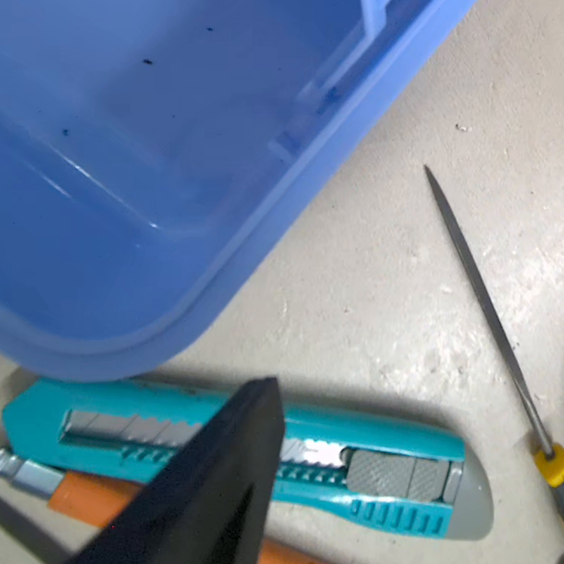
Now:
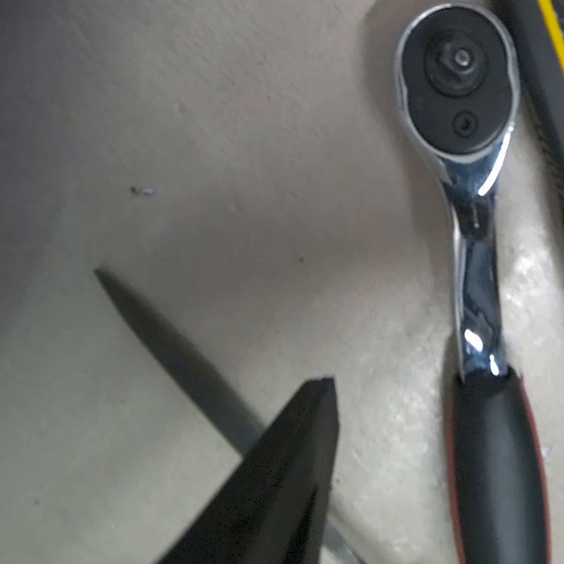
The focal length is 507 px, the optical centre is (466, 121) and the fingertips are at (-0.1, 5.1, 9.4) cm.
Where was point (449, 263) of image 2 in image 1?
out of view
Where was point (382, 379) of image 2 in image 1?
[557, 281]
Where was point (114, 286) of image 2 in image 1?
[432, 179]
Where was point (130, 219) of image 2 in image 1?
[450, 142]
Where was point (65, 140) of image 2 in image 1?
[430, 87]
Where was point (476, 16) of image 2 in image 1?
out of view
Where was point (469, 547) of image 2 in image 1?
out of view
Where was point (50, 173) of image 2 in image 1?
[417, 103]
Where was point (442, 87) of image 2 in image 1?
out of view
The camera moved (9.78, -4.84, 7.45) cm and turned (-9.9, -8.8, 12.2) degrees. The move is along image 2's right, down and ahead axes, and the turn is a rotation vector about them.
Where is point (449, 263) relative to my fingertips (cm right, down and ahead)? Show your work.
Same point in image 1: out of view, so can't triangulate
Depth by eye ≈ 12.8 cm
Right of the camera ≈ -0.4 cm
Down from the camera ≈ 3.4 cm
Offset = (right, down, depth) - fingertips = (-0.4, 3.4, 12.8) - (-0.1, 5.1, 9.4) = (-0.3, -1.7, 3.4) cm
Between the fingers? no
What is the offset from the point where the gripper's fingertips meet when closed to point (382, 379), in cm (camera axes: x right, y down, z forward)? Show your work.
Same point in image 1: (557, 281)
Lens distortion: small
With the camera's turn undone = (557, 281) rotated by (9.9, 8.8, -12.2) degrees = (658, 163)
Shift in x = 658 - 382 = 276 px
Pixels from centre = 658 - 466 = 192 px
Depth = (focal length * move right - pixels from centre * move ahead) / shift = (507 * 9.78 - 192 * 7.45) / 276 = (4958.46 - 1430.4) / 276 = 3528.06 / 276 = 12.8 cm
Right of the camera ≈ -2.1 cm
Down from the camera ≈ 6.1 cm
Offset = (right, down, depth) - fingertips = (-2.1, 6.1, 12.8) - (-0.1, 5.1, 9.4) = (-2.0, 1.0, 3.4) cm
Between the fingers? no
